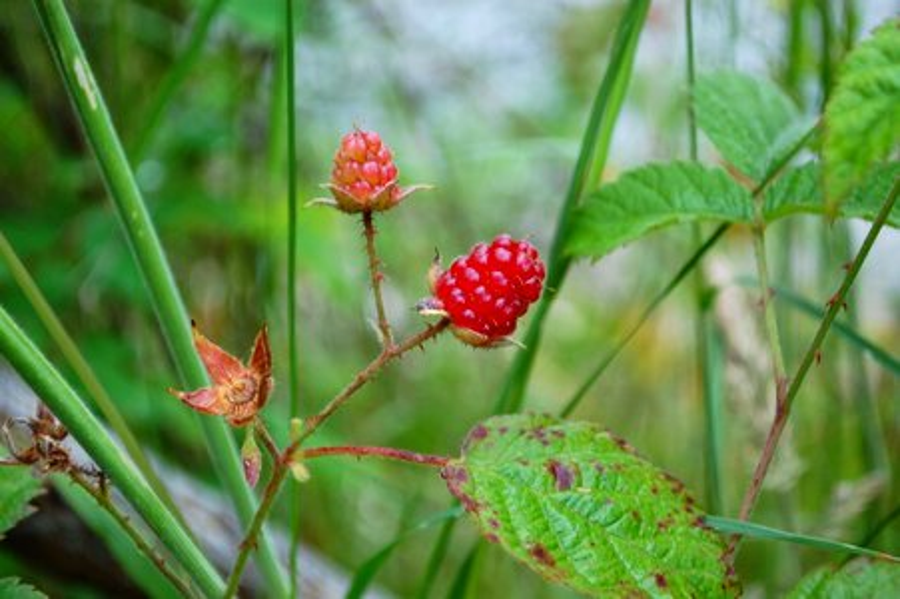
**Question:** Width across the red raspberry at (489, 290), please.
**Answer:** 15 mm

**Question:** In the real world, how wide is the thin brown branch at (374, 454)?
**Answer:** 1 mm

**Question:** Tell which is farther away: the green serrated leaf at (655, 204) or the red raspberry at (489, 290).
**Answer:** The green serrated leaf

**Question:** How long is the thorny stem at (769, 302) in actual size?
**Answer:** 31 mm

